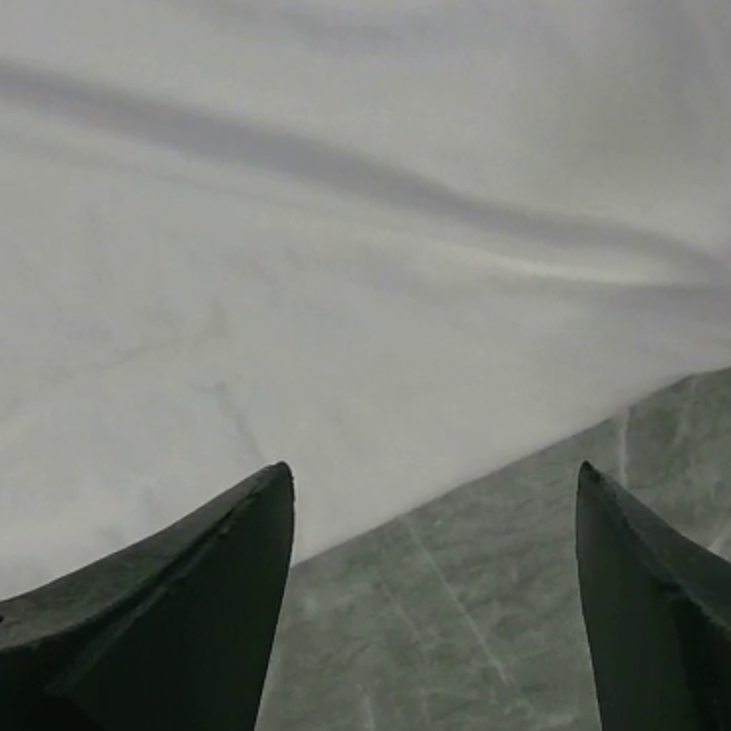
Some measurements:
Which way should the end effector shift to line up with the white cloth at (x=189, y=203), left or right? left
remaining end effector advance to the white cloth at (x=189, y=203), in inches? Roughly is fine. 5
